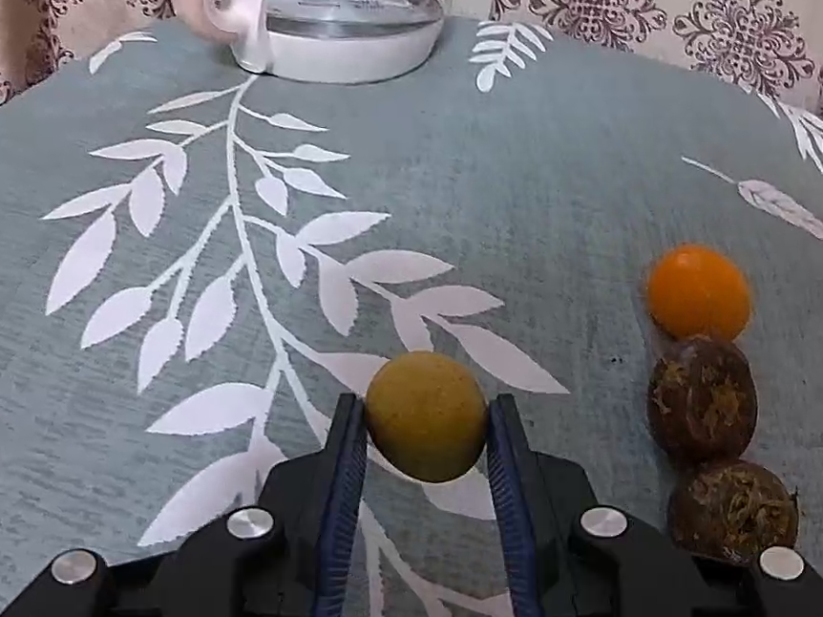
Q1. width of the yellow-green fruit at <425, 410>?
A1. approximately 2.4cm

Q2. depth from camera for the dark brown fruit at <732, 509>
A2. approximately 13.4cm

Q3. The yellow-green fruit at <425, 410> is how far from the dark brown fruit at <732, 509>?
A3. approximately 9.4cm

